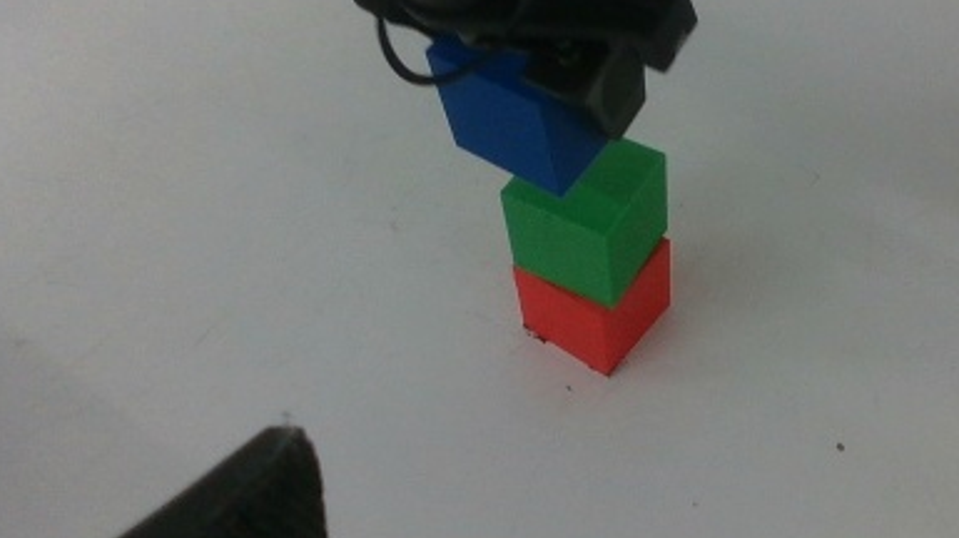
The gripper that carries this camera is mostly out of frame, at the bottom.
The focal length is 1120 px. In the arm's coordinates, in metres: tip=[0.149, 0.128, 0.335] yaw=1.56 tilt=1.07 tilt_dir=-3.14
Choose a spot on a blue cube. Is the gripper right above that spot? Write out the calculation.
Blue cube: at (531, 133)
Spot straight below the gripper: below the picture
Offset right in the picture ≈ -0.038 m
Offset up in the picture ≈ 0.222 m
Picture right, in the arm's axes = (cos(yaw), sin(yaw)) = (cos(1.56), sin(1.56)) = (0.011, 1.000)
Picture up, in the arm's axes = (-sin(yaw), cos(yaw)) = (-1.000, 0.011)
Move = offset right · picture right + offset up · picture up = -0.038 · (0.011, 1.000) + 0.222 · (-1.000, 0.011) = (-0.222, -0.036) m
Target = tip + move = (0.149, 0.128) + (-0.222, -0.036) = (-0.073, 0.092) m
Distance to move = √((-0.222)² + (-0.036)²) = 0.225 m
Lined up (within 0.02 m)? 0.225 ≥ 0.02, so no
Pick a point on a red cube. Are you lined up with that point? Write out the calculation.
Red cube: at (596, 330)
Spot straight below the gripper: below the picture
Offset right in the picture ≈ -0.021 m
Offset up in the picture ≈ 0.232 m
Picture right, in the arm's axes = (cos(yaw), sin(yaw)) = (cos(1.56), sin(1.56)) = (0.011, 1.000)
Picture up, in the arm's axes = (-sin(yaw), cos(yaw)) = (-1.000, 0.011)
Move = offset right · picture right + offset up · picture up = -0.021 · (0.011, 1.000) + 0.232 · (-1.000, 0.011) = (-0.232, -0.018) m
Target = tip + move = (0.149, 0.128) + (-0.232, -0.018) = (-0.083, 0.110) m
Distance to move = √((-0.232)² + (-0.018)²) = 0.233 m
Lined up (within 0.02 m)? 0.233 ≥ 0.02, so no
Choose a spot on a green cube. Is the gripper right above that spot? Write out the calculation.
Green cube: at (586, 232)
Spot straight below the gripper: below the picture
Offset right in the picture ≈ -0.023 m
Offset up in the picture ≈ 0.233 m
Picture right, in the arm's axes = (cos(yaw), sin(yaw)) = (cos(1.56), sin(1.56)) = (0.011, 1.000)
Picture up, in the arm's axes = (-sin(yaw), cos(yaw)) = (-1.000, 0.011)
Move = offset right · picture right + offset up · picture up = -0.023 · (0.011, 1.000) + 0.233 · (-1.000, 0.011) = (-0.233, -0.020) m
Target = tip + move = (0.149, 0.128) + (-0.233, -0.020) = (-0.084, 0.108) m
Distance to move = √((-0.233)² + (-0.020)²) = 0.234 m
Lined up (within 0.02 m)? 0.234 ≥ 0.02, so no
